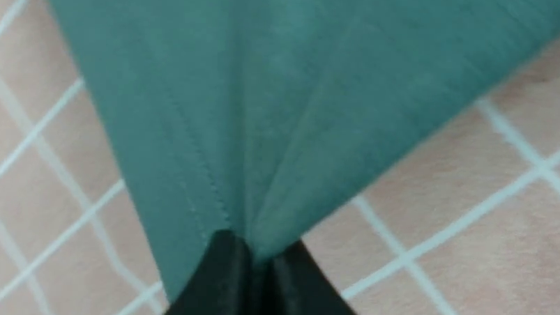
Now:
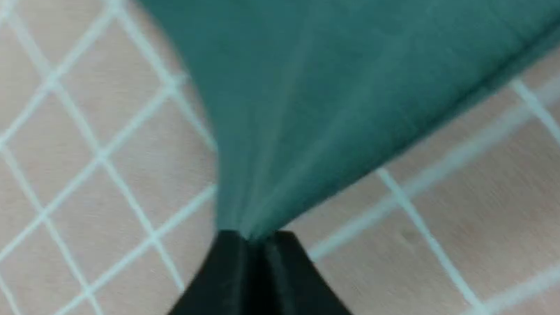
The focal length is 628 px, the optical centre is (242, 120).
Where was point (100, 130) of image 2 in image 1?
[28, 108]
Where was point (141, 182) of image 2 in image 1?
[74, 159]
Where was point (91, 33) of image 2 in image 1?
[14, 9]
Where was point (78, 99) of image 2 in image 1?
[5, 77]
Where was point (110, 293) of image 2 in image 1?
[50, 272]
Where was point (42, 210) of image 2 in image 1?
out of view
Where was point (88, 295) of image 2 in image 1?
[27, 274]
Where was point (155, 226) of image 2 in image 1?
[90, 202]
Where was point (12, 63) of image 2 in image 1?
out of view
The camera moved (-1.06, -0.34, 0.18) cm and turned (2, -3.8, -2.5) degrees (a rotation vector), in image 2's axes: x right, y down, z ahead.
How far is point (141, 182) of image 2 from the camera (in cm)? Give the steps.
In image 1: (74, 159)
Lens distortion: small
Corrected for the turn = (74, 159) rotated by (-2, 3.8, 2.5) degrees = (116, 174)
Parallax in x = 116 - 141 = -25 px
Pixels from centre = 116 - 242 = -126 px
Depth = (focal length * move right - pixels from centre * move ahead) / parallax = (628 * (-1.06) - (-126) * 0.18) / (-25) = (-665.68 - (-22.68)) / (-25) = -643 / (-25) = 25.7 cm
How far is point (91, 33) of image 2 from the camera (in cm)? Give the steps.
In image 1: (14, 9)
Lens distortion: small
Corrected for the turn = (14, 9) rotated by (-2, 3.8, 2.5) degrees = (66, 25)
Parallax in x = 66 - 91 = -25 px
Pixels from centre = 66 - 242 = -176 px
Depth = (focal length * move right - pixels from centre * move ahead) / parallax = (628 * (-1.06) - (-176) * 0.18) / (-25) = (-665.68 - (-31.68)) / (-25) = -634 / (-25) = 25.4 cm
